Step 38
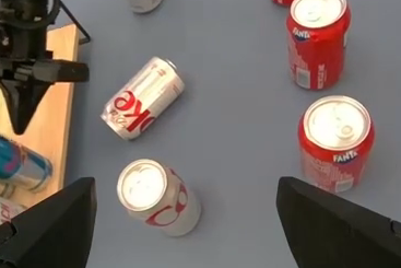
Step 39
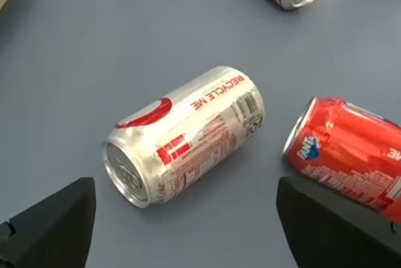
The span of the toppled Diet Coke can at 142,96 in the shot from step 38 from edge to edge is 6 cm.
